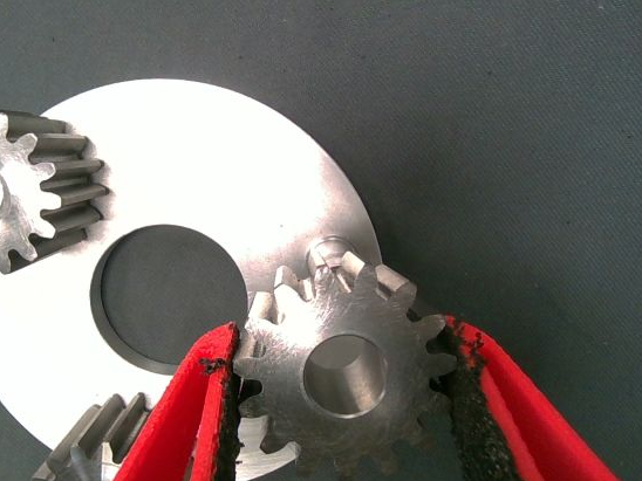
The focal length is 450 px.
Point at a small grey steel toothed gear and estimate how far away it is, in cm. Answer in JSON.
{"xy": [8, 189], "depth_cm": 11.1}
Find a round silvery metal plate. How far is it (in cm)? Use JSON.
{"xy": [204, 159], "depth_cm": 13.5}
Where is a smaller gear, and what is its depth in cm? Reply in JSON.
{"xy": [76, 474], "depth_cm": 12.6}
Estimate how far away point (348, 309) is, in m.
0.079
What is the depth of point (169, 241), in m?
0.145
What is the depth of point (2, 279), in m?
0.141
